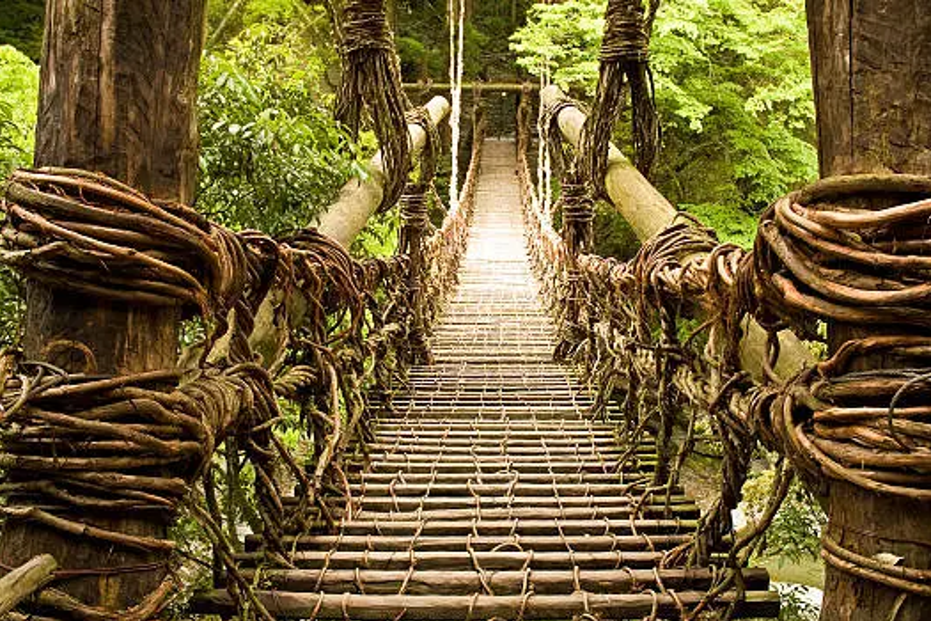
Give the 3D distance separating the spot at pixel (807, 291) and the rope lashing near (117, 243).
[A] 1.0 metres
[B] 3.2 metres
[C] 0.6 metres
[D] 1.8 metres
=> D
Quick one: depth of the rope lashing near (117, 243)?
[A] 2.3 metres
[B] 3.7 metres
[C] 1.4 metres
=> B
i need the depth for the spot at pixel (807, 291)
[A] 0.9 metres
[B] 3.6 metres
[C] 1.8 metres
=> B
